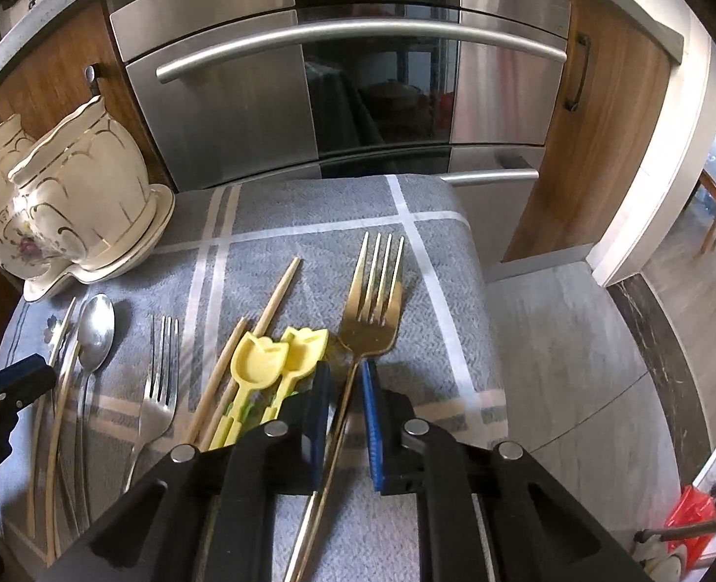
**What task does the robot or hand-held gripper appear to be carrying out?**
Grasping or placing a utensil

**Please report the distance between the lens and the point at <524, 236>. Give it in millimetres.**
615 mm

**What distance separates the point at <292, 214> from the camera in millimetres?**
191 mm

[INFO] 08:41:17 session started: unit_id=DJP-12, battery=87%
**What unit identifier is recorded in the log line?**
DJP-12

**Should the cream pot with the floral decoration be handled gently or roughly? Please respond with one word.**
Gently

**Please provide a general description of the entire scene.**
A dark gripper is positioned over a table covered with a grey cloth bearing pale stripes, on which several utensils are laid out. A cream decorated pot stands at the left side of the table. Stainless steel appliance fronts and wooden cabinet doors are visible in the background, with a grey floor to the right.

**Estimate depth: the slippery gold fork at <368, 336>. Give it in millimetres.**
138 mm

